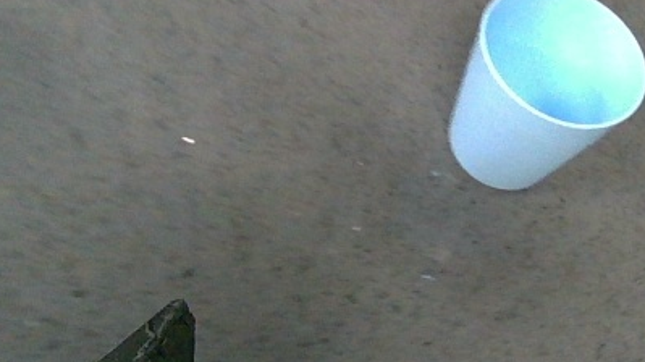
(1) In a 180-degree rotated copy of this photo, is the gripper to the left of the cup?
Solution: no
(2) Turned upside down, would this picture show the cup on the gripper's left?
Solution: yes
